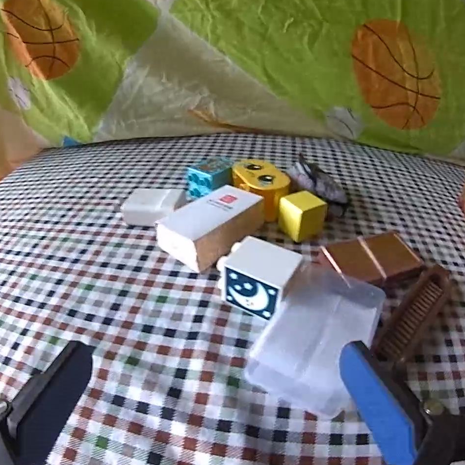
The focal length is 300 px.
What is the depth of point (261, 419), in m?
0.128
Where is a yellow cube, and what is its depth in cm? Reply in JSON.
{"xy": [302, 215], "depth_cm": 21.6}
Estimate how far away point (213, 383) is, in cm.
14.3
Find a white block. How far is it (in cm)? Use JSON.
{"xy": [150, 206], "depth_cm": 24.1}
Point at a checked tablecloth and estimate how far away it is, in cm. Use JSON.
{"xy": [38, 276], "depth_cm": 20.9}
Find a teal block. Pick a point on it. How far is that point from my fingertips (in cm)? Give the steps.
Where the fingertips would meet: pixel (214, 336), depth: about 13.1 cm
Teal block: pixel (207, 176), depth: about 26.1 cm
Ahead = object depth - fingertip depth = 26.1 - 13.1 = 13.0 cm
Right of the fingertips: about -0.6 cm
Down from the fingertips: about -10.8 cm
Total distance = sqrt(ahead^2 + right^2 + down^2) = sqrt(13.0^2 + (-0.6)^2 + (-10.8)^2) = 16.9 cm
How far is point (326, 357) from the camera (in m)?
0.130
